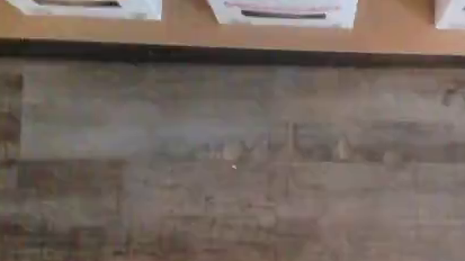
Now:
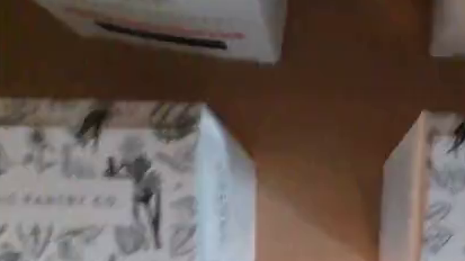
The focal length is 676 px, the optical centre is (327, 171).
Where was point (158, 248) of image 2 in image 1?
out of view
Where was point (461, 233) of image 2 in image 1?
out of view
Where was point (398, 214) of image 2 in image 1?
out of view
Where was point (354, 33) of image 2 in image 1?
out of view
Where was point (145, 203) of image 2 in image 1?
out of view
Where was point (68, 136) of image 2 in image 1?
out of view
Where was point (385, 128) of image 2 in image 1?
out of view
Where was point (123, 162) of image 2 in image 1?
out of view
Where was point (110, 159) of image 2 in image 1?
out of view
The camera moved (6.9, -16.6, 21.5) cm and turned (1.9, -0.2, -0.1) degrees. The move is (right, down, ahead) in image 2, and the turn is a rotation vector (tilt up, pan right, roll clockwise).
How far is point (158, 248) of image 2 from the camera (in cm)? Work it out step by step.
Match in image 1: out of view, so can't triangulate
Depth by eye: about 21.2 cm
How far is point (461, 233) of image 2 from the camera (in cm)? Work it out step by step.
Match in image 1: out of view, so can't triangulate
Depth by eye: about 21.2 cm
